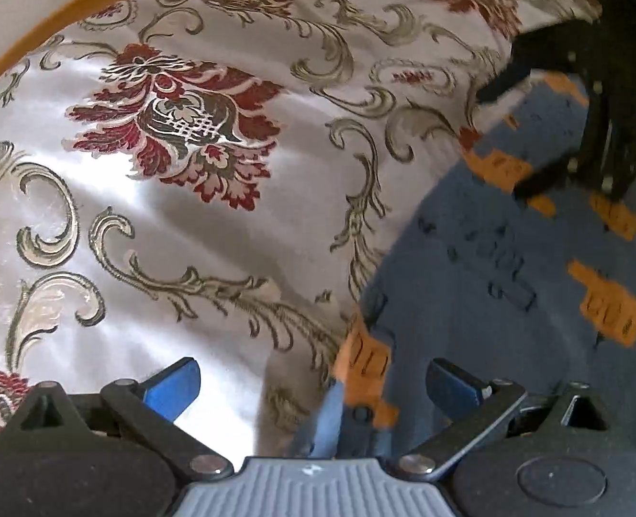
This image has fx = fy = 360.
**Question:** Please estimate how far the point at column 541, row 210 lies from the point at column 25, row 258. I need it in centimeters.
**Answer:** They're about 34.8 centimeters apart.

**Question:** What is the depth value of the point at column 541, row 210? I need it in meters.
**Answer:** About 0.231 meters.

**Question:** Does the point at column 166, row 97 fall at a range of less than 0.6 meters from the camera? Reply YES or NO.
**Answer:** YES

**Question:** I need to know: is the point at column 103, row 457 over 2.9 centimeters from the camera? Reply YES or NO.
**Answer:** YES

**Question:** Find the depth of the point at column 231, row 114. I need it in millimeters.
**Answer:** The camera is 245 millimeters from the point at column 231, row 114.

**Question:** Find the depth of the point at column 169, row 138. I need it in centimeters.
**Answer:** That's 21.8 centimeters.

